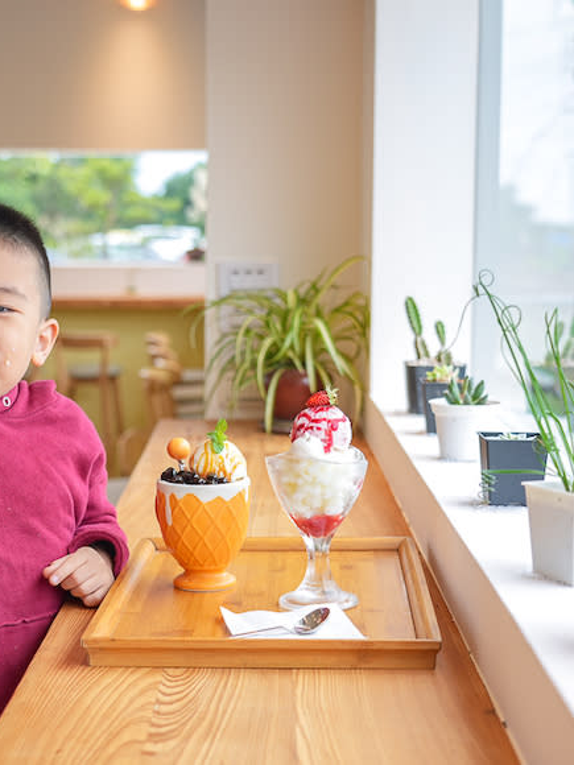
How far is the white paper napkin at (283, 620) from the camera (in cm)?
111.2
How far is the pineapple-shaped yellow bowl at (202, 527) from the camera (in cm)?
126.7
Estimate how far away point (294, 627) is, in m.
1.095
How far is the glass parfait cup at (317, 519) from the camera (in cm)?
118.9
